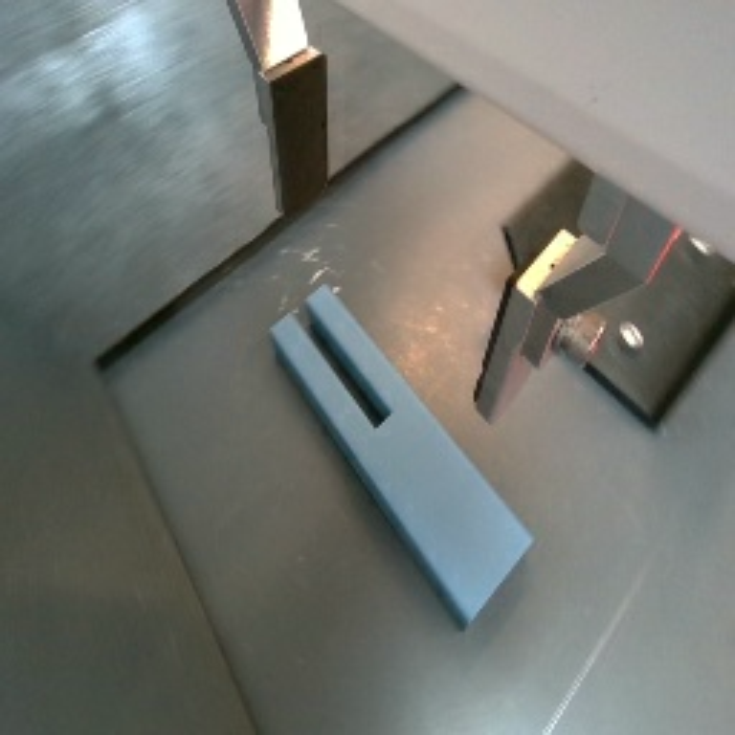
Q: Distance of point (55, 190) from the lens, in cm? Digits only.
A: 24.6
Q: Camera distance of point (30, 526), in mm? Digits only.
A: 170
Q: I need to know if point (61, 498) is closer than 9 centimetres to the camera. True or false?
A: false
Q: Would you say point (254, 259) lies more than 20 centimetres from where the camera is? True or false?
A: true
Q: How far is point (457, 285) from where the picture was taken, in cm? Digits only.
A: 27.5
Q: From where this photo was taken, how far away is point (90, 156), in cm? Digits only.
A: 25.2
